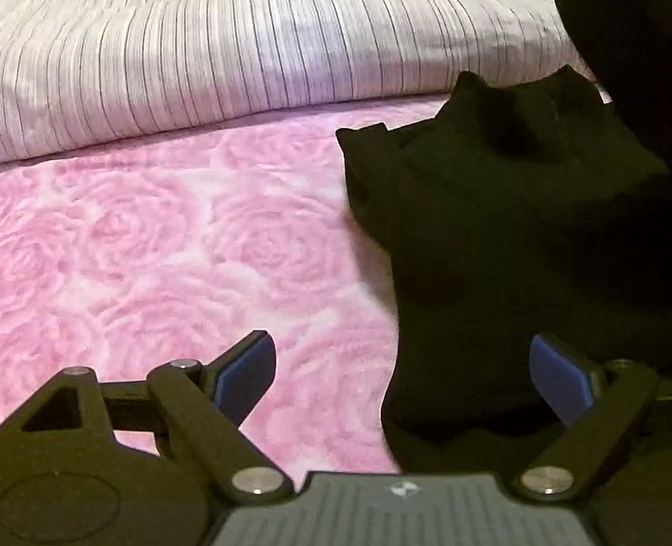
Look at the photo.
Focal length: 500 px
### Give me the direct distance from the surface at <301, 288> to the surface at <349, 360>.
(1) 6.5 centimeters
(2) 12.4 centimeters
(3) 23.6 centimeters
1

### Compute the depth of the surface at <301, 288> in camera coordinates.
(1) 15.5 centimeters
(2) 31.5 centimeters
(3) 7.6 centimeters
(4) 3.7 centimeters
2

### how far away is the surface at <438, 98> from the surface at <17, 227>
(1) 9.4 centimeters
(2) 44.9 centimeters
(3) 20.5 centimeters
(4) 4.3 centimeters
2

